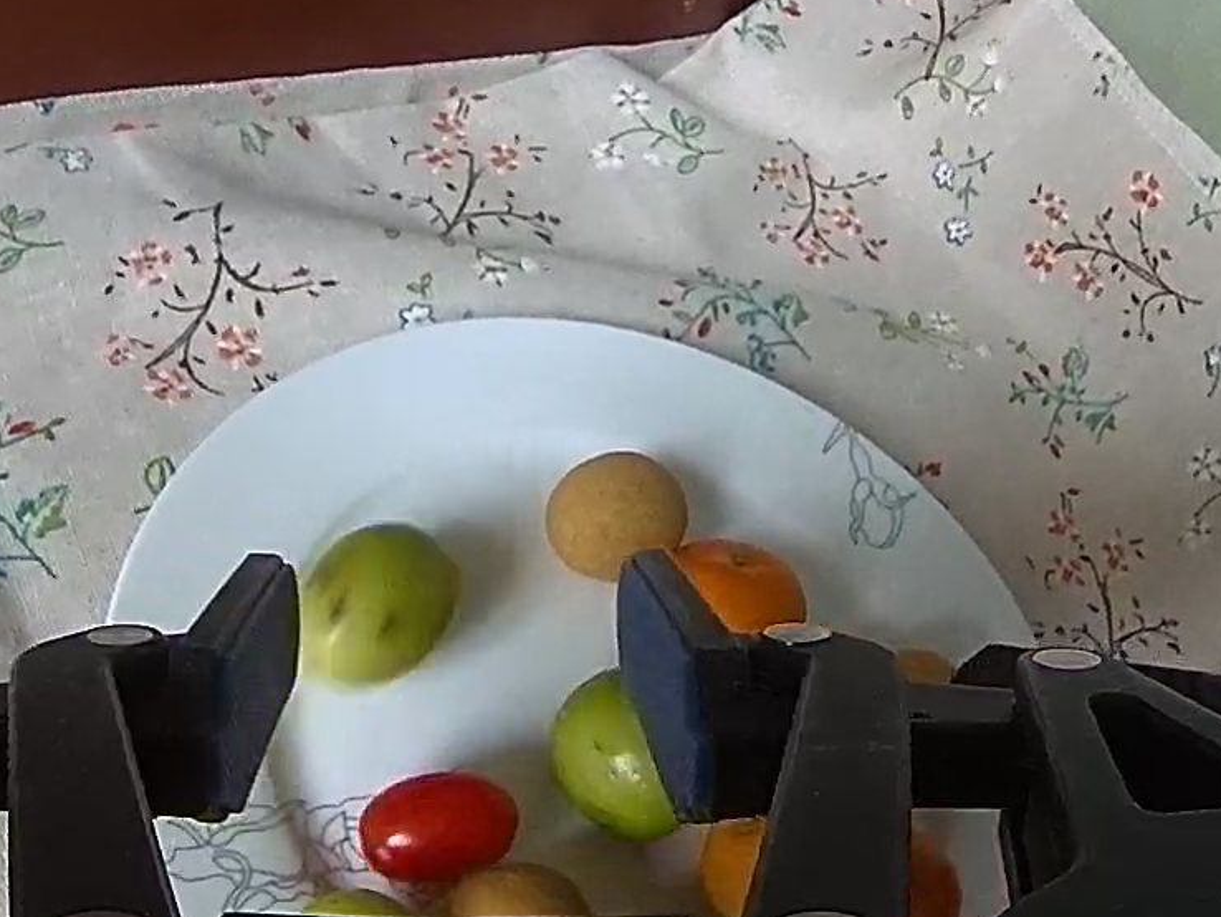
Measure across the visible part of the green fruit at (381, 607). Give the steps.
Real size: about 3.1 cm
Opposite edges: (381, 523), (381, 684)
Apparent size = 684 - 523 = 161 px
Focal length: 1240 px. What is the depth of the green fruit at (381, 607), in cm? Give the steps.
Depth = focal length * real size / apparent size = 1240 * 3.1 / 161 = 23.9 cm
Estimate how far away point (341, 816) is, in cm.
20.7
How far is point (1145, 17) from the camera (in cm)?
32.8
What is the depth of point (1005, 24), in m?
0.363
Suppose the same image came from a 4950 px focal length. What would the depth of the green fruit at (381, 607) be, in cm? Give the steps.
Depth = focal length * real size / apparent size = 4950 * 3.1 / 161 = 95.3 cm
